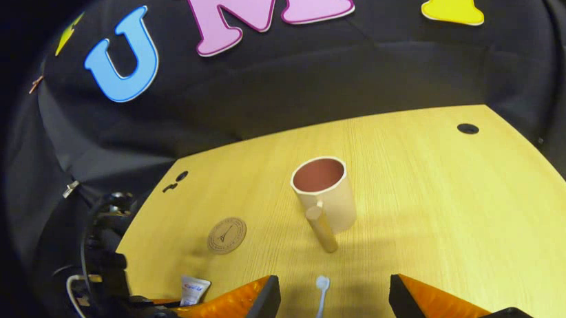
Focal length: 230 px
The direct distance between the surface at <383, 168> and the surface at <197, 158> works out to 62.4cm.
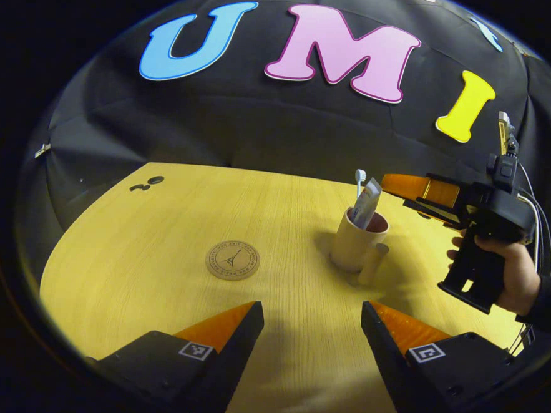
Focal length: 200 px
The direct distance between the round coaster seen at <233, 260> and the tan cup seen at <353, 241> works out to 19.7cm.
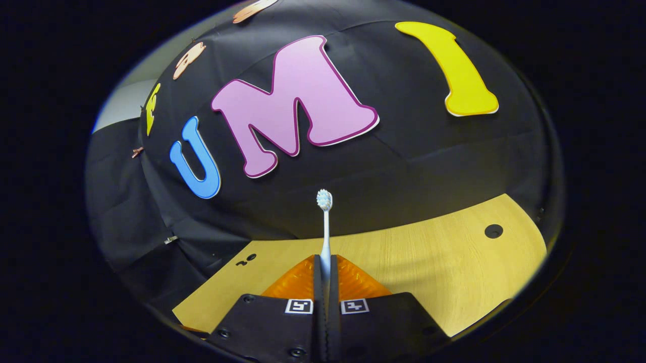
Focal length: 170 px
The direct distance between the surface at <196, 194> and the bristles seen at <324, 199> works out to 67.0cm.
